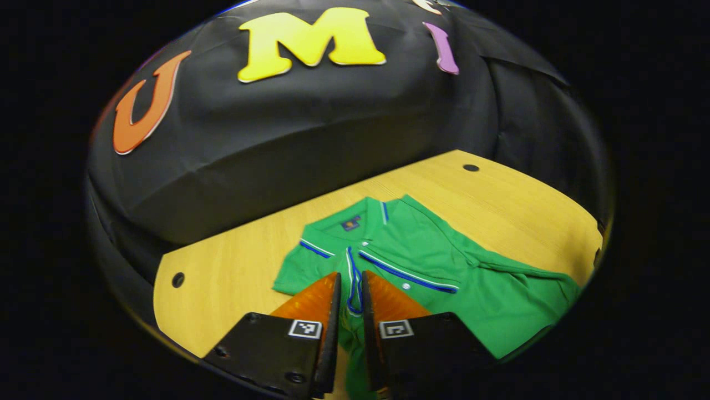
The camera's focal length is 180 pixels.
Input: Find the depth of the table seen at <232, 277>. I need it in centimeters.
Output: Roughly 21.5 centimeters
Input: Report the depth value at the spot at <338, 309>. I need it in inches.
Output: Roughly 3.5 inches
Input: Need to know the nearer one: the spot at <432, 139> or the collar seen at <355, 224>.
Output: The collar seen at <355, 224>
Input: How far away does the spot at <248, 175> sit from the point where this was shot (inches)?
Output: Roughly 12.4 inches
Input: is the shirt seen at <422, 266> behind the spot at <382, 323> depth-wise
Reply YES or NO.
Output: YES
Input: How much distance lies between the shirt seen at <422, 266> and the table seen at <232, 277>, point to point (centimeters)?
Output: Roughly 28.6 centimeters
